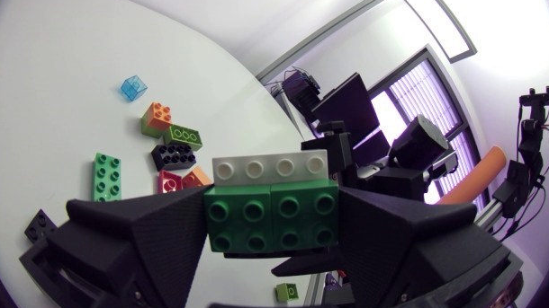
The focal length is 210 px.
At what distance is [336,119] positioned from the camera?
1.489m

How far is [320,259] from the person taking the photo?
0.161 metres

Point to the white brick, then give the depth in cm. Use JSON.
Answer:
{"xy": [273, 167], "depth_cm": 11.3}

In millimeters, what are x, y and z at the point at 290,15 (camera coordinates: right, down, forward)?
(96, -798, 988)

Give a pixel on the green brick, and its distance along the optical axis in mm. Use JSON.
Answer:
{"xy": [276, 213], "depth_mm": 100}

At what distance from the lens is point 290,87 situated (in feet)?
5.013

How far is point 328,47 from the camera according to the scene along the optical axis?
191.4 centimetres

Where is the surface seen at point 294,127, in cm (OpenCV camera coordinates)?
(11.1, -14.2, 110.8)

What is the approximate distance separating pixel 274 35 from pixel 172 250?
1.301m

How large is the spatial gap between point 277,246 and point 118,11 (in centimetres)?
57.8

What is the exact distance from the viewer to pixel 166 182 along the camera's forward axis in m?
0.233

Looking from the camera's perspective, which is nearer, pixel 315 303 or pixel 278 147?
pixel 315 303

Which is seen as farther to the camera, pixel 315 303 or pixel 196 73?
pixel 196 73

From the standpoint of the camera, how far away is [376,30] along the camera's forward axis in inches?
72.77

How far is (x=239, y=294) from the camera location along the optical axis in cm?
22.9

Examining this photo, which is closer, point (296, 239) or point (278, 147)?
point (296, 239)

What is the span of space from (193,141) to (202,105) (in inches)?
6.17

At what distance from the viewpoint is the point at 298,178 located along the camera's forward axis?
11.4 centimetres

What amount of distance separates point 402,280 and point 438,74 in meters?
2.896
